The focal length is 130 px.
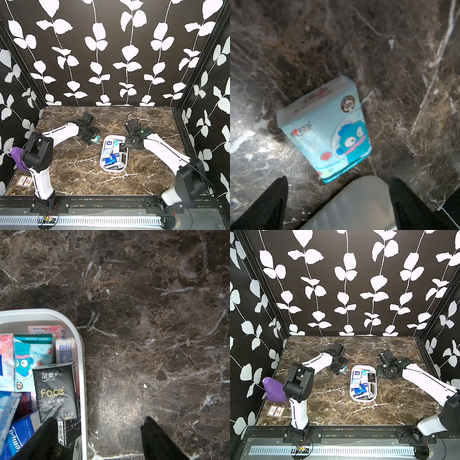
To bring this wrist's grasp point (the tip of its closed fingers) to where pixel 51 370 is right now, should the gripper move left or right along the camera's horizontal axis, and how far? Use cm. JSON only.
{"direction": "left", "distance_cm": 6.0}

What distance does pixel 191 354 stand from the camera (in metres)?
0.222

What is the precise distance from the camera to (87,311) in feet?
0.703

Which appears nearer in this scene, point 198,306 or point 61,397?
point 61,397

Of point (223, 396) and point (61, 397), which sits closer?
point (61, 397)

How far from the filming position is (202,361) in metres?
0.223

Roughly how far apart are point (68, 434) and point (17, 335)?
148mm

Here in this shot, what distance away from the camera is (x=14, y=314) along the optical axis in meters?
0.150

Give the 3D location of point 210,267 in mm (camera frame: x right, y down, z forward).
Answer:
(139, -107, 216)

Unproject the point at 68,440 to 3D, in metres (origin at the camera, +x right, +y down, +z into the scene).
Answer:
(-0.068, 0.130, 0.178)

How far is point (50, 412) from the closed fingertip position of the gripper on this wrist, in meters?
0.084

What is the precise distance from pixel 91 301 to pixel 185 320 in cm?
15.1

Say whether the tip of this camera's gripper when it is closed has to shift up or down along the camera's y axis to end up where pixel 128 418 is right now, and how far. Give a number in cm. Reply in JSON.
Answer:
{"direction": "down", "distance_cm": 6.5}

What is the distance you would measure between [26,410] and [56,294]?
7.49 inches

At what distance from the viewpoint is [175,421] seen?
0.227m

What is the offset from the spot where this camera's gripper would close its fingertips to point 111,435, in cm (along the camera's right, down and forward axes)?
(0.5, 9.6, 13.3)

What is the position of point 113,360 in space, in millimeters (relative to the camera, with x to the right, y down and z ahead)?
(-4, 25, 220)

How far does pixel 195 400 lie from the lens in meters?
0.226

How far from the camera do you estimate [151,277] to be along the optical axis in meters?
0.214

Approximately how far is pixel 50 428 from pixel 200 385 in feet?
0.752

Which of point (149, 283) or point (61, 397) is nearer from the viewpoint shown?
point (61, 397)

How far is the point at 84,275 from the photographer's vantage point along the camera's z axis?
21.1 cm

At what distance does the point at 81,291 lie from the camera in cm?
21.2

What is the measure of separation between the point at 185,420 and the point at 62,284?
0.962 ft

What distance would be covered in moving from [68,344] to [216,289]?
0.230 m
